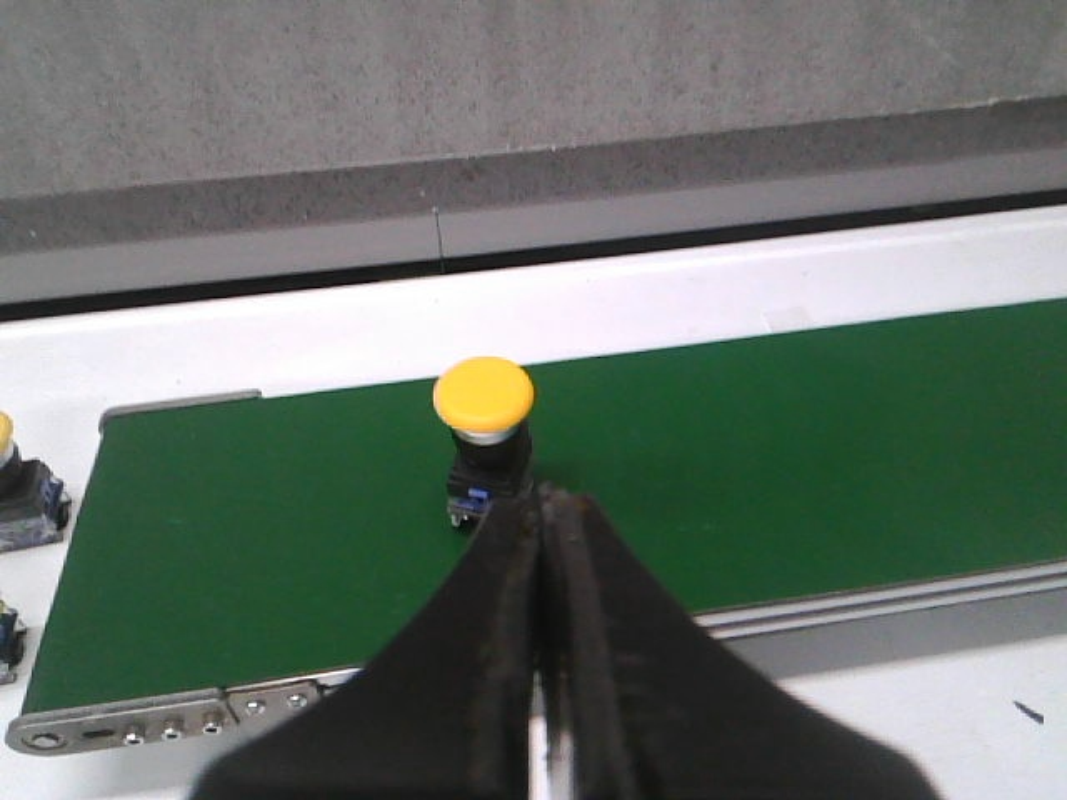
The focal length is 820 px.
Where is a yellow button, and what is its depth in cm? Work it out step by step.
Pixel: (484, 395)
Endpoints: (434, 395), (532, 395)
Span in the image = 532 - 434 = 98 px
Actual span ≈ 3.9 cm
Depth = focal length · actual span / span in the image = 820 · 3.9 / 98 = 32.6 cm
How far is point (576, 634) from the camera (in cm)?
8.3
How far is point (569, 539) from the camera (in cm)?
10.0
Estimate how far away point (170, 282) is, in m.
0.57
